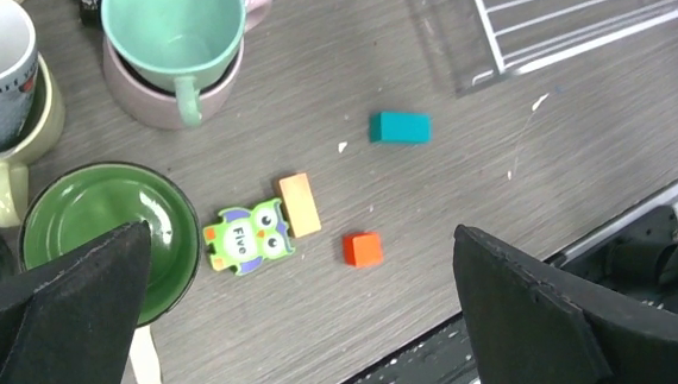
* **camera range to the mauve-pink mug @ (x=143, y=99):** 34.3 centimetres
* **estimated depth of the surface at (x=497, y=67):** 45.1 centimetres
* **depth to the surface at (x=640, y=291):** 52.5 centimetres
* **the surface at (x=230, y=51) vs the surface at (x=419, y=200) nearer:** the surface at (x=230, y=51)
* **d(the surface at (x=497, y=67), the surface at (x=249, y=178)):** 23.6 centimetres
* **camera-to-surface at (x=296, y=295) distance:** 44.9 centimetres
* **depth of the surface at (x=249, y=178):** 43.7 centimetres
